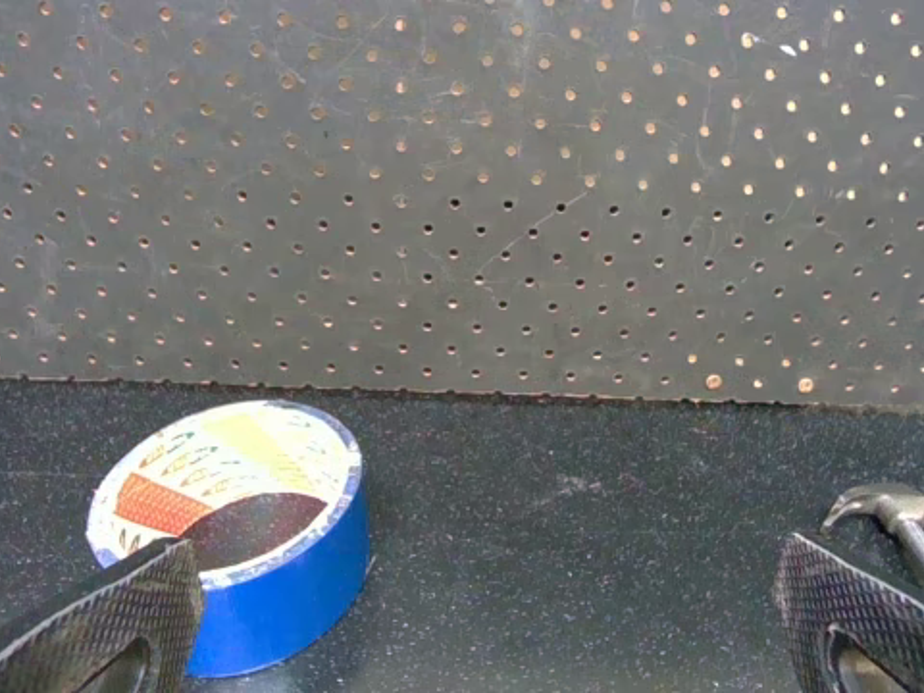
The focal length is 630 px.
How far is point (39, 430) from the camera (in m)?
0.311
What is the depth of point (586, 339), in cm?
33.1
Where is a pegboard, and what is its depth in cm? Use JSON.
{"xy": [611, 199], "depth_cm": 30.2}
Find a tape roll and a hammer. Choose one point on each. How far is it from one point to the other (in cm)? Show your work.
Tape roll: at (237, 482), depth: about 27.0 cm
Hammer: at (898, 503), depth: about 27.2 cm
Difference across the image: about 28.6 cm
Depth difference = 27.2 - 27.0 = 0.2 cm
Straight-line distance = sqrt(difference across the image^2 + depth difference^2) = sqrt(28.6^2 + 0.2^2) = 28.6 cm
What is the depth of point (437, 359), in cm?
33.6
